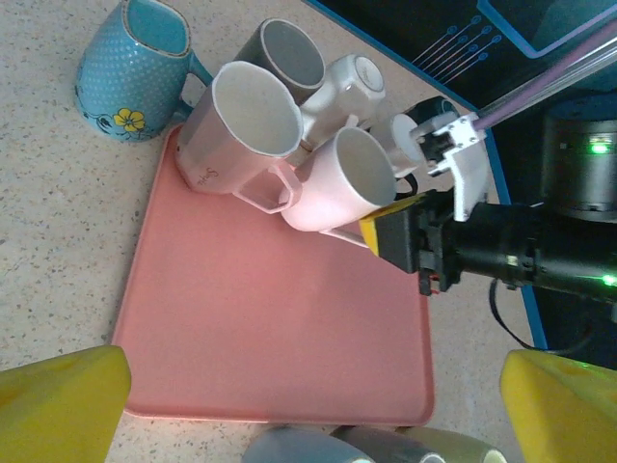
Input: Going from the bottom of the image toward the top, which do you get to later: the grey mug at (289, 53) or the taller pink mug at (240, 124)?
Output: The grey mug
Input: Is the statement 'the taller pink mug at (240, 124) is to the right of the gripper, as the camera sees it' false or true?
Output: False
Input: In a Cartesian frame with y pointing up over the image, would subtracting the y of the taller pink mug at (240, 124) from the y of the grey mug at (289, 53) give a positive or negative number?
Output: Positive
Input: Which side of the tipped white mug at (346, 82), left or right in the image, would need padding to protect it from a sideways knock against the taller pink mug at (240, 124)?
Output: Left
